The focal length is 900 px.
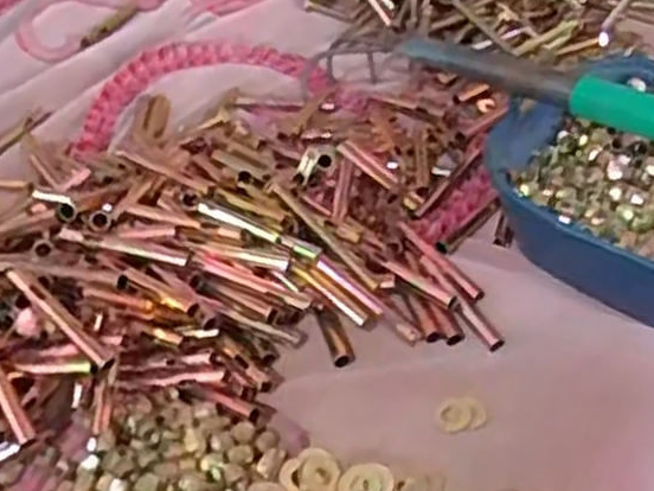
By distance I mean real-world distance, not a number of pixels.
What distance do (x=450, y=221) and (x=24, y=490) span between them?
0.339 m

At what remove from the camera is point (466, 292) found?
0.600 metres

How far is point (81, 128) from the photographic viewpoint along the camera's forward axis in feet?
2.451

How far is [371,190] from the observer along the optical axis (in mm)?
686

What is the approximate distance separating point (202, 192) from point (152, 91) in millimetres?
232

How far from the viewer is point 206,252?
22.95 inches

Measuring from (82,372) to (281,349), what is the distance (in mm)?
122

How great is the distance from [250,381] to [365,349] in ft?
0.260

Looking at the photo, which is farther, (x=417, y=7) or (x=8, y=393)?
(x=417, y=7)

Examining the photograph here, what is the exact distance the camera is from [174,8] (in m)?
0.913

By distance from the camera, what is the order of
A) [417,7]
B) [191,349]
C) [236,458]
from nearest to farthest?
[236,458], [191,349], [417,7]

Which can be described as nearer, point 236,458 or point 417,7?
point 236,458

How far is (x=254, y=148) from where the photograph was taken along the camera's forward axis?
69.2 centimetres

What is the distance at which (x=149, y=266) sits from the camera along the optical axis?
578 millimetres

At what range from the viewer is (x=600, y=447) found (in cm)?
53.3

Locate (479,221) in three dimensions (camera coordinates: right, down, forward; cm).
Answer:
(11.5, -1.8, 67.6)

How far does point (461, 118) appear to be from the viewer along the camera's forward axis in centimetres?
77.1

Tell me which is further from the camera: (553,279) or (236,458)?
(553,279)

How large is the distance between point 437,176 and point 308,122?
12.6cm

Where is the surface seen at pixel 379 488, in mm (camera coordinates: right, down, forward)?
(29, 135, 501)

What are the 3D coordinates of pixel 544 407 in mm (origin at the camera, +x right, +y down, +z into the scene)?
(135, 101, 550)

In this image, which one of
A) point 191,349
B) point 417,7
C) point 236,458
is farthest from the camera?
point 417,7

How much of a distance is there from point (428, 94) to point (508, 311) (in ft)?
0.923
